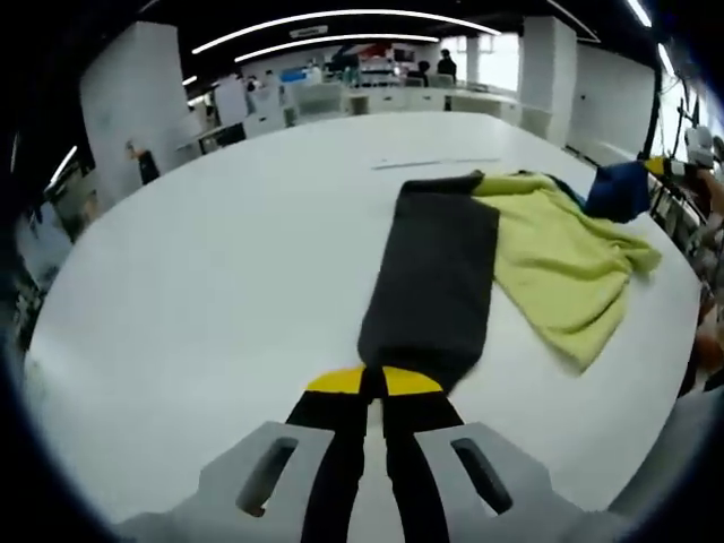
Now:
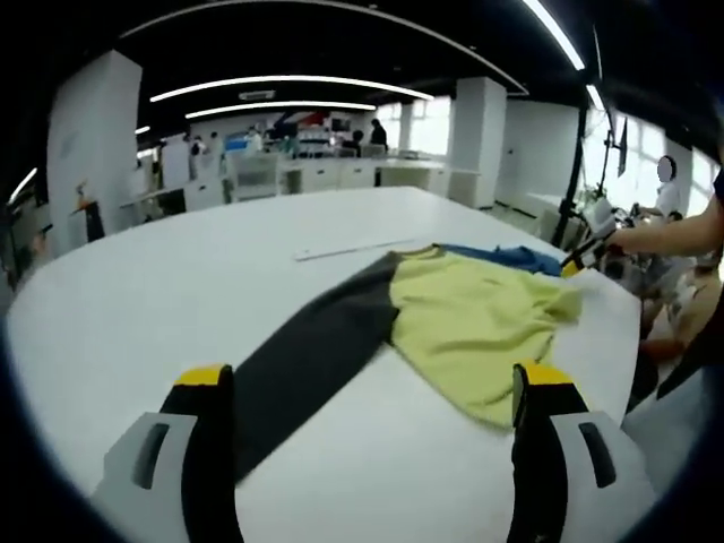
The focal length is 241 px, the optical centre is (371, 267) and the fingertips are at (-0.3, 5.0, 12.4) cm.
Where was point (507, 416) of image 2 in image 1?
[582, 350]
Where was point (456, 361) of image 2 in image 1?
[537, 279]
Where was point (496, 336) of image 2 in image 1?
[576, 262]
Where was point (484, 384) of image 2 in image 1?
[563, 309]
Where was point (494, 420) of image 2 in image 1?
[571, 351]
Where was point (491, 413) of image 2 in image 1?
[568, 343]
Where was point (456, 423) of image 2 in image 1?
[535, 347]
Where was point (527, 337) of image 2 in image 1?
[605, 274]
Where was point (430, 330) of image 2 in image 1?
[516, 245]
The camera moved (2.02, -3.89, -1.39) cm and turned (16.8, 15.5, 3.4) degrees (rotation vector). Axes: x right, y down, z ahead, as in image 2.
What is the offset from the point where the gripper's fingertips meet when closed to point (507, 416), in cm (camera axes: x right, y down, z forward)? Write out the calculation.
In image 1: (582, 350)
Lens distortion: too large to triangulate
Estimated depth ≈ 18.1 cm
Right of the camera ≈ 13.8 cm
Down from the camera ≈ 15.1 cm
Offset = (right, down, depth) − fingertips = (13.8, 15.1, 18.1) − (-0.3, 5.0, 12.4) = (14.1, 10.1, 5.7) cm
Is that point where the fingertips would close? no
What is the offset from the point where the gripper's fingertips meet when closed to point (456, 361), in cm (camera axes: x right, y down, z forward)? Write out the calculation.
In image 1: (537, 279)
Lens distortion: too large to triangulate
Estimated depth ≈ 25.6 cm
Right of the camera ≈ 10.0 cm
Down from the camera ≈ 11.0 cm
Offset = (right, down, depth) − fingertips = (10.0, 11.0, 25.6) − (-0.3, 5.0, 12.4) = (10.3, 6.0, 13.2) cm
Is that point where the fingertips would close? no
